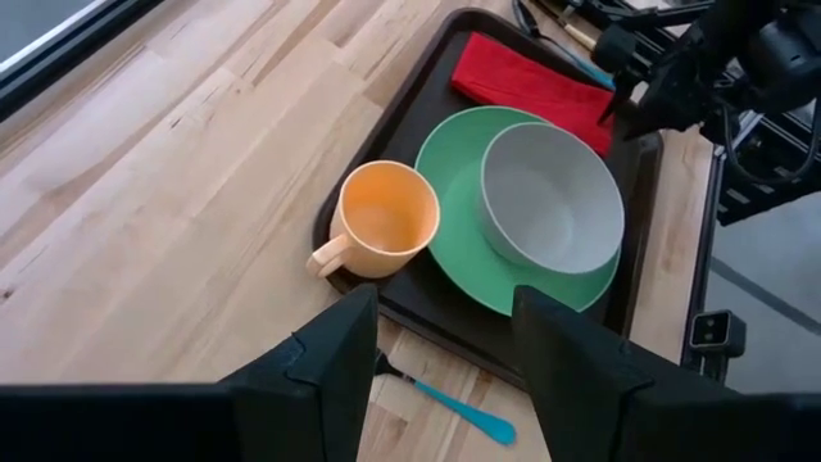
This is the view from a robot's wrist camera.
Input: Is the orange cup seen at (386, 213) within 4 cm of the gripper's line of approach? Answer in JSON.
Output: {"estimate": false}
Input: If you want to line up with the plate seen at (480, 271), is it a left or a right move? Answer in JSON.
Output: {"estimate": "right"}
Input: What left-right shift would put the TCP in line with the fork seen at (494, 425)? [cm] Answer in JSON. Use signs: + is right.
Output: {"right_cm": 6.7}
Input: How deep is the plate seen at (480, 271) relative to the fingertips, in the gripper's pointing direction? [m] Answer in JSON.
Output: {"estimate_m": 0.313}
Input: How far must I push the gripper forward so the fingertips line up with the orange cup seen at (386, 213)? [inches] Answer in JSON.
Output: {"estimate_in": 12.1}
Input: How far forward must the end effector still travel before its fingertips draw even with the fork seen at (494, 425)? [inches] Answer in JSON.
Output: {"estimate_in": 8.4}
